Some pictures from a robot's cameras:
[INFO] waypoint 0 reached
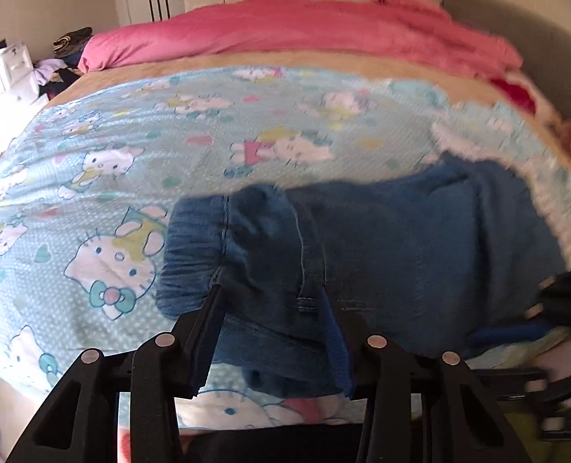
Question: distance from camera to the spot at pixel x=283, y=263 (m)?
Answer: About 0.145 m.

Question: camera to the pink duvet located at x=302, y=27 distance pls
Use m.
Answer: It's about 0.568 m away.

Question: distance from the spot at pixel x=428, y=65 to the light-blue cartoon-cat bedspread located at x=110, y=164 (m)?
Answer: About 0.993 m.

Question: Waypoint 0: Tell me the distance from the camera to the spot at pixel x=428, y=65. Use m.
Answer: I'd say 0.679 m.

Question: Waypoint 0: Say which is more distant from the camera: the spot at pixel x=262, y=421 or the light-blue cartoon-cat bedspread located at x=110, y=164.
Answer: The light-blue cartoon-cat bedspread located at x=110, y=164.

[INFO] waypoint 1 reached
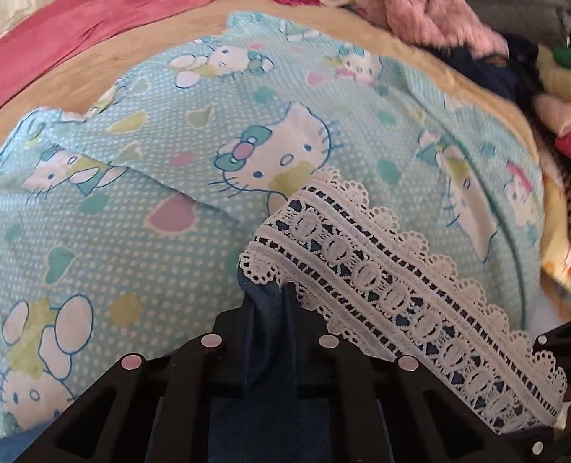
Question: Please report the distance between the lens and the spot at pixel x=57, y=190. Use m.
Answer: Maybe 0.142 m.

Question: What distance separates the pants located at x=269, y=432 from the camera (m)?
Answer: Its depth is about 0.081 m.

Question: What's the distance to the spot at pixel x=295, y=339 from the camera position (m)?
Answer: Depth: 0.081 m.

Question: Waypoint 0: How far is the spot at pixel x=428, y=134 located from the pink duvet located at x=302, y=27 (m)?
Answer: The distance is about 0.522 m.

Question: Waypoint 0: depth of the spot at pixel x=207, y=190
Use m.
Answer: I'd estimate 0.242 m.

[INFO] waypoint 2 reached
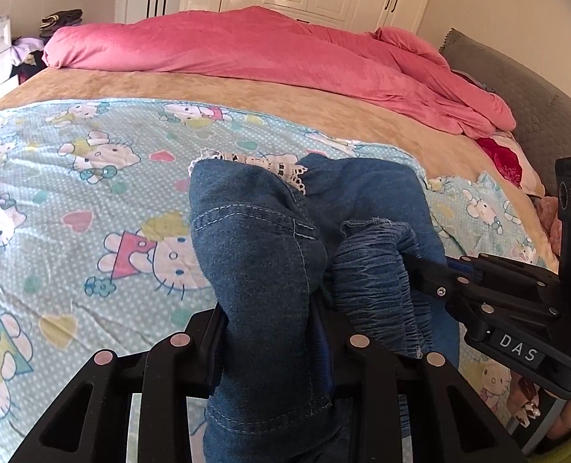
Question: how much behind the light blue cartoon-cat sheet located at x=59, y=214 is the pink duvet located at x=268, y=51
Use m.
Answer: Roughly 0.331 m farther from the camera.

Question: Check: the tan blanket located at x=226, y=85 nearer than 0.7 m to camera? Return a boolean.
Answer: True

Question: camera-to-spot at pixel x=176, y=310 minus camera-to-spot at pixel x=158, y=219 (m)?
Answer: Estimated -0.047 m.

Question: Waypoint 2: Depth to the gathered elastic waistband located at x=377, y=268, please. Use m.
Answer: Maybe 0.114 m.

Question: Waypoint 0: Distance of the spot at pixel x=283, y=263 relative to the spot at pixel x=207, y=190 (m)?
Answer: 0.135 m or so.

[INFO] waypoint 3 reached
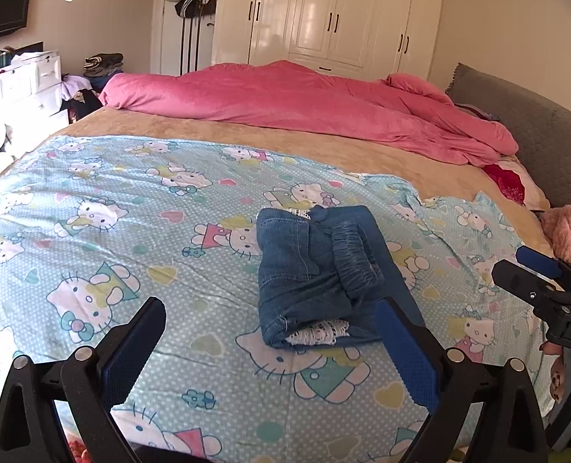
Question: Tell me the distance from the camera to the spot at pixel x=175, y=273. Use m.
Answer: Estimated at 0.283 m.

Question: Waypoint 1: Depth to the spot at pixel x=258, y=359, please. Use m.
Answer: 0.095 m or so.

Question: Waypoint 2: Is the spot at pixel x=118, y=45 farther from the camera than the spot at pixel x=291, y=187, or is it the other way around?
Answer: The spot at pixel x=118, y=45 is more distant.

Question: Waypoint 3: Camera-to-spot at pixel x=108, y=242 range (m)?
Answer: Maybe 0.291 m.

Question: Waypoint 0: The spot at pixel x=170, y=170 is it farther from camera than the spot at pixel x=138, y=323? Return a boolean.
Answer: True

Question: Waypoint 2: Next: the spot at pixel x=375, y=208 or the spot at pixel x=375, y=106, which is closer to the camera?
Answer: The spot at pixel x=375, y=208 is closer to the camera.

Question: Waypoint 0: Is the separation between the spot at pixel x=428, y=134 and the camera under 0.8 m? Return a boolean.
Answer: True

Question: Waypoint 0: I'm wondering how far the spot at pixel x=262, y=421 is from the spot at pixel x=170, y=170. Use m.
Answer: 0.254 m or so.

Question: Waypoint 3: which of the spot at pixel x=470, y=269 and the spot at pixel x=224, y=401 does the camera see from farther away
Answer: My answer is the spot at pixel x=470, y=269.

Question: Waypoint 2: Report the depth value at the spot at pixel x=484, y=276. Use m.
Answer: Roughly 0.132 m from the viewpoint.

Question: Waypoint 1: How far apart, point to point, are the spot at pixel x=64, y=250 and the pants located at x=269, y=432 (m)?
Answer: It comes to 0.158 m.

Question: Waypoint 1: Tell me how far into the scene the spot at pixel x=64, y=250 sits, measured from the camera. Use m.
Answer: 0.120 m or so.

